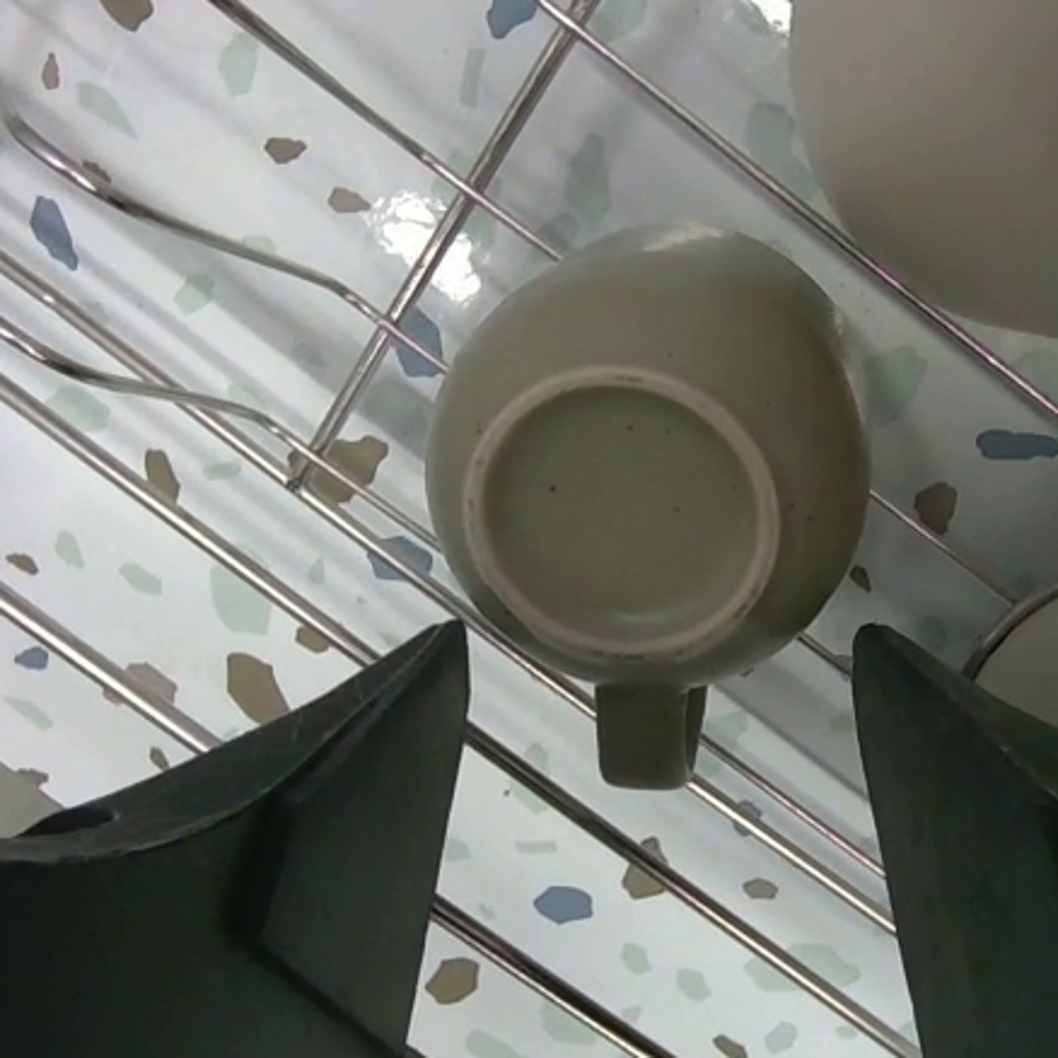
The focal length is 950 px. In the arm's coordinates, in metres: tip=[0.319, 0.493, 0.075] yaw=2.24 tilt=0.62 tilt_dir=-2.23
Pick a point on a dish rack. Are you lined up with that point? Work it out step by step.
Dish rack: pixel (189, 230)
Where the gripper would land if lowered straight down: (657, 648)
Error right in the image ≈ -0.112 m
Error up in the image ≈ 0.065 m
Image right, in the arm's axes = (cos(yaw), sin(yaw)) = (cos(2.24), sin(2.24)) = (-0.620, 0.784)
Image up, in the arm's axes = (-sin(yaw), cos(yaw)) = (-0.784, -0.620)
Move = error right × image right + error up × image up = -0.112 × (-0.620, 0.784) + 0.065 × (-0.784, -0.620) = (0.018, -0.128) m
Goal = tip + move = (0.319, 0.493) + (0.018, -0.128) = (0.337, 0.365) m
Distance to move = √(0.018² + (-0.128)²) = 0.129 m
Lined up (within 0.02 m)? 0.129 ≥ 0.02, so no
